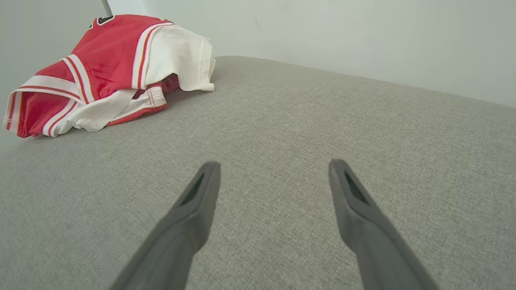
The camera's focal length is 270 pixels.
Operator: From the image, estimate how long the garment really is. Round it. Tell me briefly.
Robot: 27 cm, roughly.
